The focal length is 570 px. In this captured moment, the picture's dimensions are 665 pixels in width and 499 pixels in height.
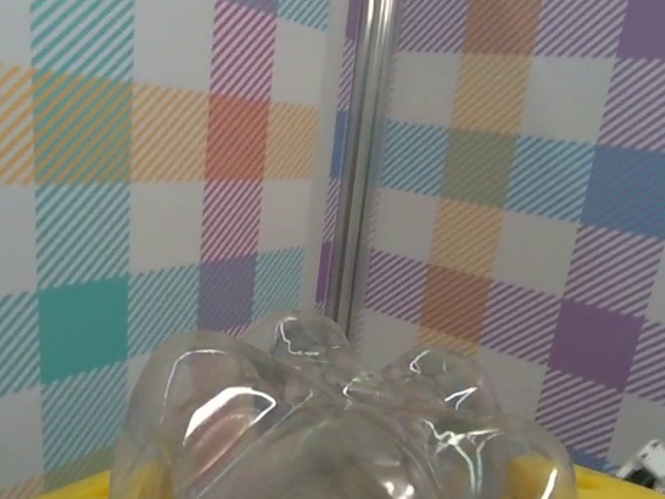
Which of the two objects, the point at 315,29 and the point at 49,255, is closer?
the point at 49,255

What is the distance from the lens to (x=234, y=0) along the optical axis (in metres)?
0.569

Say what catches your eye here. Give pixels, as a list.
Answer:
- red-labelled bottle (343, 479)

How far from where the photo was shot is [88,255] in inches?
19.52

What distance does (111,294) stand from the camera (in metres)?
0.523

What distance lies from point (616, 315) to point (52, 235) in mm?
575

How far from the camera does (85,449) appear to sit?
1.746 ft

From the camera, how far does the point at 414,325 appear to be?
771 millimetres

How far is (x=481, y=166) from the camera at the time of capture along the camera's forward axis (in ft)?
2.271

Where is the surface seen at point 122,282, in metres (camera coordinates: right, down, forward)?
(-0.198, 0.031, 0.531)

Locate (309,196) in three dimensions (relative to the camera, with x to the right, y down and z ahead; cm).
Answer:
(-2.9, -6.8, 73.2)

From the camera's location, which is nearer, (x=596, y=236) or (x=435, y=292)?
(x=596, y=236)

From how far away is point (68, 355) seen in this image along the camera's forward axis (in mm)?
499

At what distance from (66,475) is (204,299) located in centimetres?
21.8

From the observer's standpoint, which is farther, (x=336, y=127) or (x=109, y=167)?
(x=336, y=127)

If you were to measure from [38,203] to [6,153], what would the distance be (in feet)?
0.148

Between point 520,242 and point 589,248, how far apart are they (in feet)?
0.255

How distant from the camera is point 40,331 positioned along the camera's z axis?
474 mm
